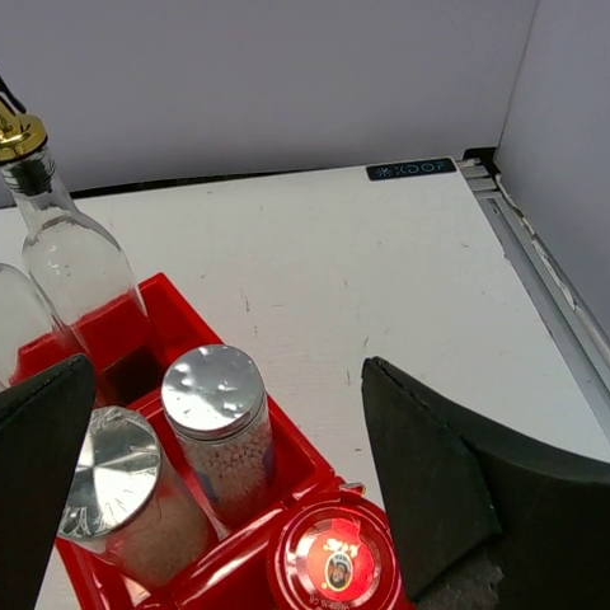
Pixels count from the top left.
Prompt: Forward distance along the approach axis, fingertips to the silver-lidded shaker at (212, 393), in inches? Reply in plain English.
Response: Moving straight along its axis, the tool tip reaches the level of the silver-lidded shaker at (212, 393) after 2.3 inches.

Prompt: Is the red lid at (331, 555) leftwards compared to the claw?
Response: Nope.

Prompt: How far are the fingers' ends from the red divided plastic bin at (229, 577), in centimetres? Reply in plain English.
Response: The gap from the gripper tips to the red divided plastic bin at (229, 577) is around 18.8 centimetres.

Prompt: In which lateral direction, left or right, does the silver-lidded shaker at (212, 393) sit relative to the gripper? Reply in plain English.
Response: Aligning the TCP with the silver-lidded shaker at (212, 393) requires a shift to the left.

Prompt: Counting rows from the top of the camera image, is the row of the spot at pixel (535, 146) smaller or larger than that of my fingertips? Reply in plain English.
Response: The row number is smaller for the spot at pixel (535, 146).

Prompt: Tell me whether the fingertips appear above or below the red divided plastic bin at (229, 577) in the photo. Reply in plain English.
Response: In the photo, the fingertips are above the red divided plastic bin at (229, 577).

